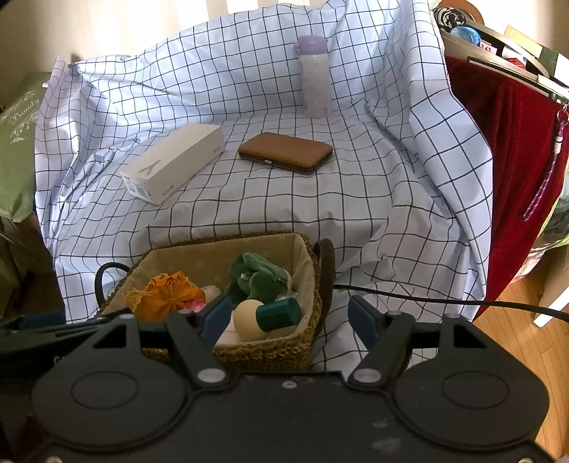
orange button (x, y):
no orange button in view
the spot at (214, 138) depth estimate:
438mm
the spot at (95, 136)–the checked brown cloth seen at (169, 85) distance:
not in frame
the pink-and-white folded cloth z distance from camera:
pink-and-white folded cloth not found
